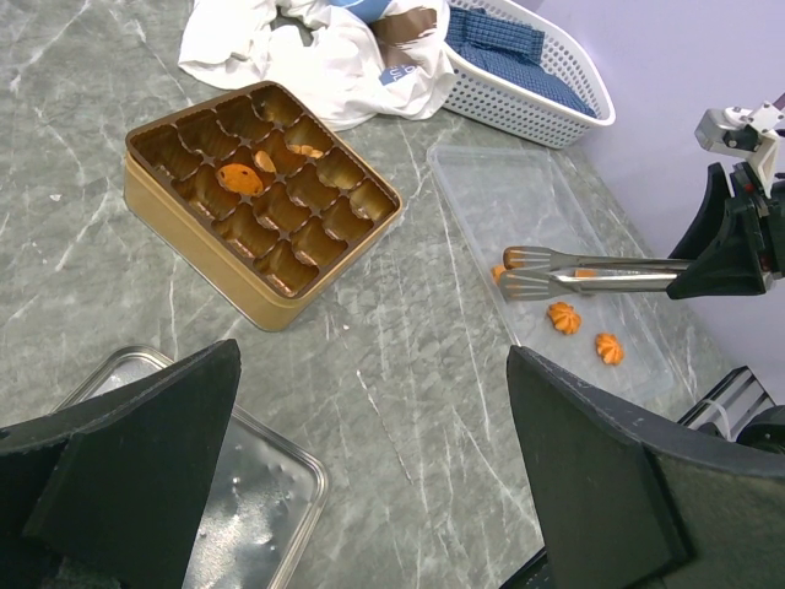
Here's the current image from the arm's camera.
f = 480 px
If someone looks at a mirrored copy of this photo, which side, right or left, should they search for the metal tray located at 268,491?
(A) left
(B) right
B
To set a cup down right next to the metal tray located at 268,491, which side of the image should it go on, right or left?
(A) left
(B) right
A
